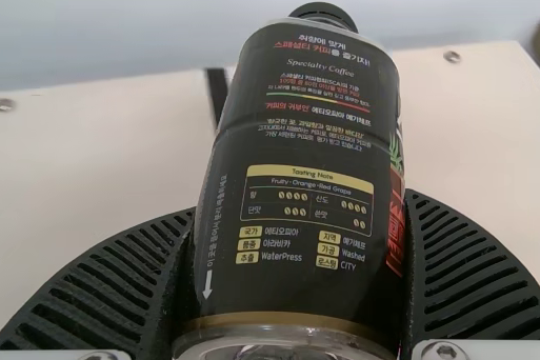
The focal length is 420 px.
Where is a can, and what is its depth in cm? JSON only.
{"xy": [294, 302], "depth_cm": 8.5}
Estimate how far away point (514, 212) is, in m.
0.307
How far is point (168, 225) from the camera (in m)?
0.106
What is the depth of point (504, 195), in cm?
31.5
